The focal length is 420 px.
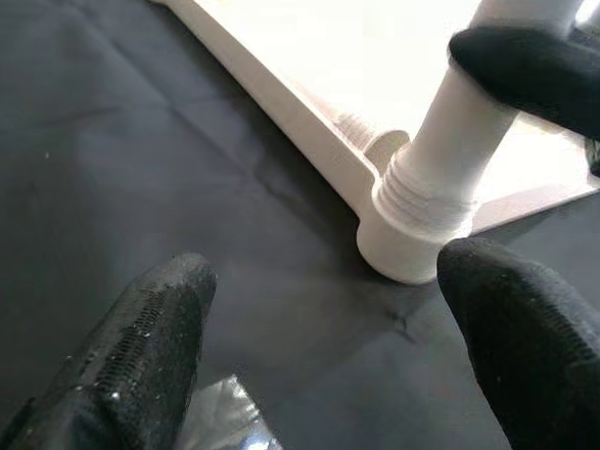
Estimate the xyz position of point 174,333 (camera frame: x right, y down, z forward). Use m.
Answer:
(-0.022, 0.019, 0.073)

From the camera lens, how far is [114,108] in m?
0.323

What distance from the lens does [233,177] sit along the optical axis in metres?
0.287

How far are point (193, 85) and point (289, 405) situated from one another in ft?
0.952

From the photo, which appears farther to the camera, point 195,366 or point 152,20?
point 152,20

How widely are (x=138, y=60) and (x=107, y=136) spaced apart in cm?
12.7

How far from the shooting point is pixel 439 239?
216mm

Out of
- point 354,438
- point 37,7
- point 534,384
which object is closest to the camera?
point 534,384

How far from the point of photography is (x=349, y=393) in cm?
19.2

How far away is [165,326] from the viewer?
0.071 meters

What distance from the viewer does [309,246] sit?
25.4cm

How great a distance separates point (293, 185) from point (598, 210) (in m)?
0.287

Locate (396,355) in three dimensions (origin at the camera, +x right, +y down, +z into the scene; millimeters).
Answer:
(49, 67, 213)

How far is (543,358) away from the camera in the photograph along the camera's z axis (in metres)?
0.065

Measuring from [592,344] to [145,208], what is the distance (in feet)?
0.778

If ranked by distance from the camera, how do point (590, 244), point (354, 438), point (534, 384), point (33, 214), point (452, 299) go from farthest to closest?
point (590, 244), point (33, 214), point (354, 438), point (452, 299), point (534, 384)

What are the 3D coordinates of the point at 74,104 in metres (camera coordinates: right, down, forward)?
(-0.175, -0.093, 0.318)

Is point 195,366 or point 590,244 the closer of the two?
point 195,366

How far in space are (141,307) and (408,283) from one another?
0.197 metres

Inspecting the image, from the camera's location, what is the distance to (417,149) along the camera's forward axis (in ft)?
0.667

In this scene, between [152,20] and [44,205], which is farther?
[152,20]

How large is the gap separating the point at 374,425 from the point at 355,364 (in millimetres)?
31

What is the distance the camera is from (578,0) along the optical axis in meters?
0.138
